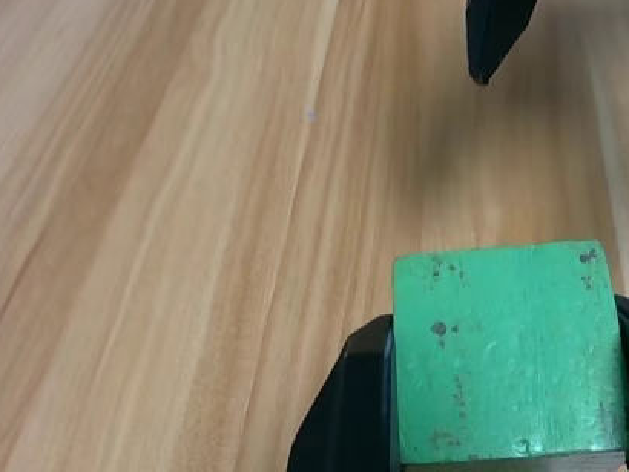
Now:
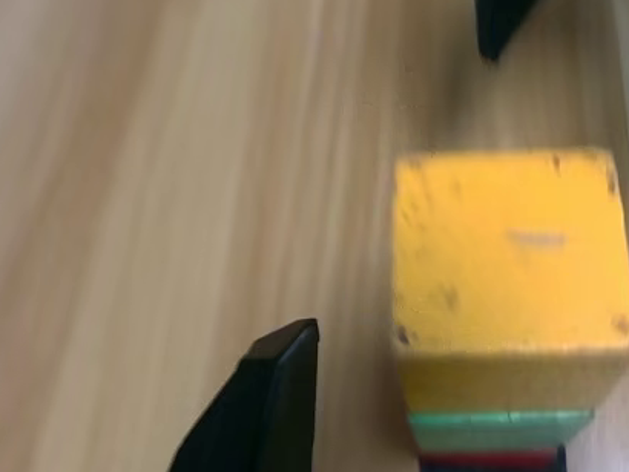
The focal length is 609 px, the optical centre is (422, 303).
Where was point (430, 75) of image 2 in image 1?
[417, 148]
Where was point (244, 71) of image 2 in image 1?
[236, 140]
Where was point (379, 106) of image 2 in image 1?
[367, 175]
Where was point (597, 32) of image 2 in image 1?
[578, 113]
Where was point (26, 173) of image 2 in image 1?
[8, 231]
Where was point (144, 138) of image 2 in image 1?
[132, 200]
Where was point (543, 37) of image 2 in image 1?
[527, 116]
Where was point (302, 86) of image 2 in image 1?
[292, 155]
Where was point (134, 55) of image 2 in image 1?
[128, 124]
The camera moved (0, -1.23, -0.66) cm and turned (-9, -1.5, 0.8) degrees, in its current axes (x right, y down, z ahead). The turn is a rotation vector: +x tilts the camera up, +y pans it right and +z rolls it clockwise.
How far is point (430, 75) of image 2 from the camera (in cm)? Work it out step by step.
In image 1: (417, 148)
Lens distortion: small
With the camera's turn undone = (417, 148) rotated by (9, 1.5, -0.8) degrees = (430, 41)
Parallax in y = 41 - 75 = -34 px
Pixels from centre = 41 - 303 = -262 px
Depth = (focal length * move down - pixels from centre * move ahead) / parallax = (609 * (-1.23) - (-262) * (-0.66)) / (-34) = (-749.07 - 172.92) / (-34) = -921.99 / (-34) = 27.1 cm
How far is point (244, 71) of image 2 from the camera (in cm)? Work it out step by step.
In image 1: (236, 140)
Lens distortion: small
With the camera's turn undone = (236, 140) rotated by (9, 1.5, -0.8) degrees = (240, 37)
Parallax in y = 37 - 71 = -34 px
Pixels from centre = 37 - 303 = -266 px
Depth = (focal length * move down - pixels from centre * move ahead) / parallax = (609 * (-1.23) - (-266) * (-0.66)) / (-34) = (-749.07 - 175.56) / (-34) = -924.63 / (-34) = 27.2 cm
